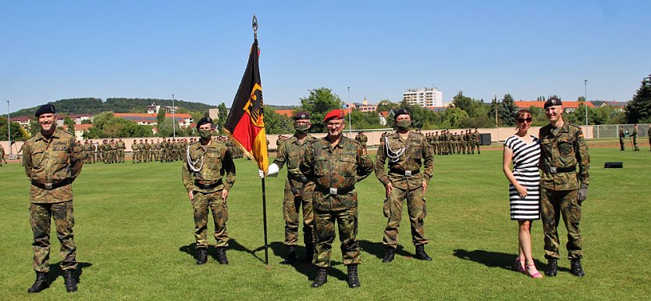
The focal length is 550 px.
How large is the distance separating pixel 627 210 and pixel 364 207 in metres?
5.97

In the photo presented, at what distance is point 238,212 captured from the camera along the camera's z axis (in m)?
13.5

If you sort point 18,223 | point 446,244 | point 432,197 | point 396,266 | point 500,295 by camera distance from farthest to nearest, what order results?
point 432,197
point 18,223
point 446,244
point 396,266
point 500,295

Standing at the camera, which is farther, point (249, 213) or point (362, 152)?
point (249, 213)

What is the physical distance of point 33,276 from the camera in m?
7.67

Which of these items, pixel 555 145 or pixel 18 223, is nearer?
pixel 555 145

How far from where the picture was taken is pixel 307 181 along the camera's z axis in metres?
8.12

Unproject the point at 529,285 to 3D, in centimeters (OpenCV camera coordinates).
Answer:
(251, 166, 670)

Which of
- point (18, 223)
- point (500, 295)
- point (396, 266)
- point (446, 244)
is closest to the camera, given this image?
point (500, 295)

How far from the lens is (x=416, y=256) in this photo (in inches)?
328

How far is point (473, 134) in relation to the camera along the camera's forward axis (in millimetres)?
43344

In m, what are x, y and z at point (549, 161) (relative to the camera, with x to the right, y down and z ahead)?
(2.93, 0.14, 7.14)

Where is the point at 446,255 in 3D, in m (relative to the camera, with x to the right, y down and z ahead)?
(1.86, 1.61, 8.41)

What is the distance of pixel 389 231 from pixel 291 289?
6.35 ft

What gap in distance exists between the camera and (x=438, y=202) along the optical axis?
14.3m

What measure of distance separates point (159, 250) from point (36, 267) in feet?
8.02

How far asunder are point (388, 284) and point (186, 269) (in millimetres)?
3019

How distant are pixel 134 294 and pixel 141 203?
9136mm

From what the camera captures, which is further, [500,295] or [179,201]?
[179,201]

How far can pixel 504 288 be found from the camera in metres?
6.63

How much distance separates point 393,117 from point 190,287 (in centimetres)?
409

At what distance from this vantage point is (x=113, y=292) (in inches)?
271

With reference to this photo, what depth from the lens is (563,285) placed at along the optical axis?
6.65 metres
